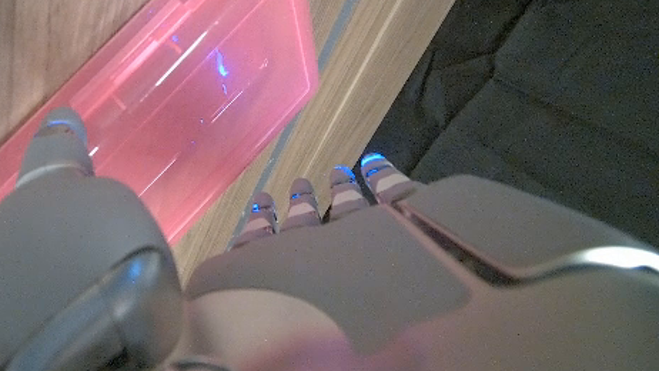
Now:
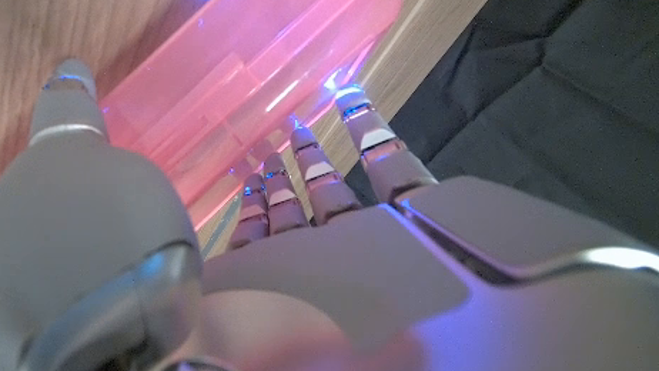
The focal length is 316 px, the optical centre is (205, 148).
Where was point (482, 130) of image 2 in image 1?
[454, 137]
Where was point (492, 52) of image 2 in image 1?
[452, 69]
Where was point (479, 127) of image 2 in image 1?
[452, 135]
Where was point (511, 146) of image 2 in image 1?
[481, 148]
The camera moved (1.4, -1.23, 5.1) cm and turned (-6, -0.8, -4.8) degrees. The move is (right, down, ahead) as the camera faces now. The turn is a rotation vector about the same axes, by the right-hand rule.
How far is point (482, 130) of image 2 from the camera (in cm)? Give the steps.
Match in image 1: (454, 137)
Lens distortion: small
Corrected for the turn = (454, 137) rotated by (6, 0.8, 4.8) degrees = (464, 125)
Shift in x = 464 − 482 = -18 px
Pixels from centre = 464 − 205 = 259 px
Depth = (focal length × move right − pixels from centre × move ahead) ÷ shift = (316 × 1.4 − 259 × 5.1) ÷ (-18) = (442.4 − 1320.9) ÷ (-18) = -878.5 ÷ (-18) = 48.8 cm
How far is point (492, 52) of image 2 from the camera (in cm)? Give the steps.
Match in image 1: (452, 69)
Lens distortion: small, but non-square pixels can throw off triangulation
Depth by eye ≈ 46.4 cm
